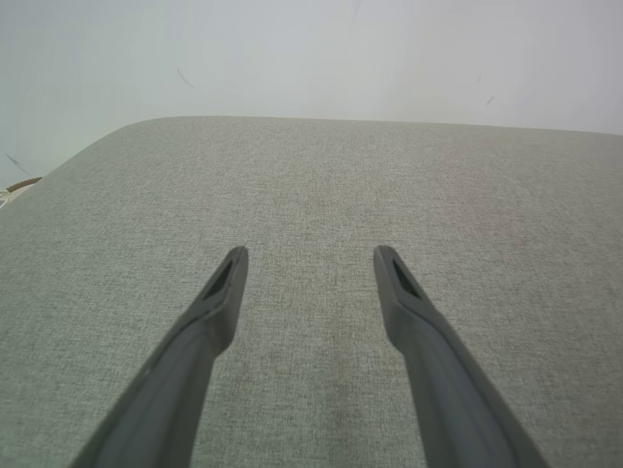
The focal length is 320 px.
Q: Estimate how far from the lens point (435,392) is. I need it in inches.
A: Point (435,392) appears at a camera distance of 2.4 in.
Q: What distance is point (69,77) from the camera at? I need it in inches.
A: The z-distance from the camera to point (69,77) is 21.4 in.
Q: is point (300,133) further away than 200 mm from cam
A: Yes.
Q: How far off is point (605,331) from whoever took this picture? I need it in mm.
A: From the viewpoint of this photo, point (605,331) is 171 mm away.
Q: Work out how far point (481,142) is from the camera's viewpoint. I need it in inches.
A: The camera is separated from point (481,142) by 13.3 in.
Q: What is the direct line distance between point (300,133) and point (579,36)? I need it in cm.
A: The distance separating point (300,133) and point (579,36) is roughly 48.8 cm.
